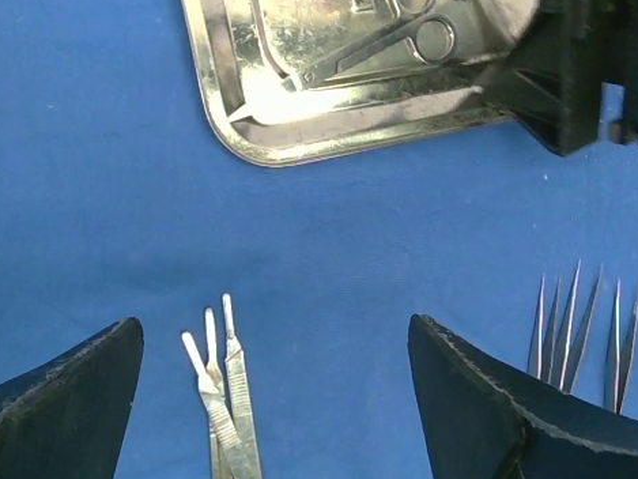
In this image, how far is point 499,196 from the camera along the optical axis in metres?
0.30

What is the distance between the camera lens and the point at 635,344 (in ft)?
1.14

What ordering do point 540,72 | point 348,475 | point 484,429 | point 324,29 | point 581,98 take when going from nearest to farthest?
point 484,429, point 581,98, point 540,72, point 324,29, point 348,475

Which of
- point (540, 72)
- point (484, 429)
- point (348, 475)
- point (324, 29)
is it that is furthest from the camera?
point (348, 475)

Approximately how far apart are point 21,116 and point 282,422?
195 millimetres

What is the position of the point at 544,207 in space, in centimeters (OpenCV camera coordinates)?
(13.3, -1.9, 31.4)

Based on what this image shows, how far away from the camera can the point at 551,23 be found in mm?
228

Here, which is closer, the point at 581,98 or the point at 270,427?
the point at 581,98

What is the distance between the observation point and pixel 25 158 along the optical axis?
0.750 feet

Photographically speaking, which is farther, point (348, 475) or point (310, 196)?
point (348, 475)

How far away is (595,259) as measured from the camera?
330 mm

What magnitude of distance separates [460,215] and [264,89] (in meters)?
0.13

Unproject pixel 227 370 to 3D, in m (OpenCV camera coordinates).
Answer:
(-0.046, 0.066, 0.268)

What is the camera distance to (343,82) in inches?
10.73

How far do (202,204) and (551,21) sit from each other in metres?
0.18

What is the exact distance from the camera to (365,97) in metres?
0.28

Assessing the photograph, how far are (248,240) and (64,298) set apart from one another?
89mm

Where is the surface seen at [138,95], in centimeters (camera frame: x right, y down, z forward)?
(-8.4, -6.6, 24.1)

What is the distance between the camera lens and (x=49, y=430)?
0.295ft

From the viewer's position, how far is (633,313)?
0.34m

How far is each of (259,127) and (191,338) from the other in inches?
4.28

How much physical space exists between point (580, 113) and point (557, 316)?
146 millimetres
